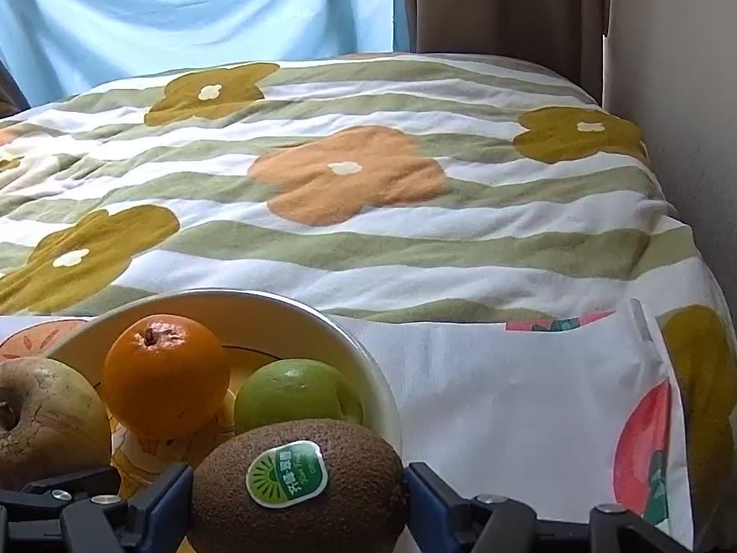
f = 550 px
Q: Which one is closer to the lens, the green oval sticker at pixel [287, 475] or the apple at pixel [24, 434], in this image? Answer in a sentence.
A: Of the two, the green oval sticker at pixel [287, 475] and the apple at pixel [24, 434], the one nearest the camera is the green oval sticker.
Q: Can you estimate how wide the green oval sticker at pixel [287, 475] actually is? Answer in a sentence.
A: Side to side, the width of the green oval sticker at pixel [287, 475] is about 2 cm.
